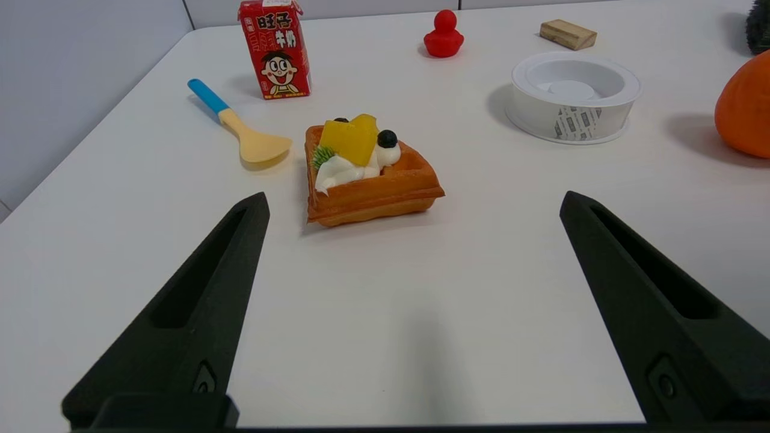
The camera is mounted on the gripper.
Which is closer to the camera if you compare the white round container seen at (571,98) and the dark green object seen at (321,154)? the dark green object
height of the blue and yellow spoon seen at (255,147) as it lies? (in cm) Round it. 2 centimetres
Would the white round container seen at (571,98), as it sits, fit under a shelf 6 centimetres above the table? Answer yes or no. yes
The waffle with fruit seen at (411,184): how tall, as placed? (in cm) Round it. 3 centimetres
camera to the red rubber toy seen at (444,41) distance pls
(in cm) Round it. 44 centimetres
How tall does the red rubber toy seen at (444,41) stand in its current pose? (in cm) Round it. 4 centimetres
